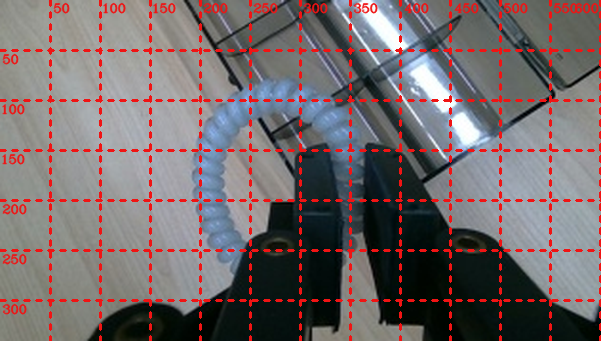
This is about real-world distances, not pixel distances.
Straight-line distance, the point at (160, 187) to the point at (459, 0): 20.7 cm.
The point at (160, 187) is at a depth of 23.9 cm.
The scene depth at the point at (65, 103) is 24.9 cm.
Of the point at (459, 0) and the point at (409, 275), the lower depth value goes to the point at (409, 275).
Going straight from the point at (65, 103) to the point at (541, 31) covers 28.6 cm.
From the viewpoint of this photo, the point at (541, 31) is 23.4 cm away.
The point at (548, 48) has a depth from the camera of 23.2 cm.
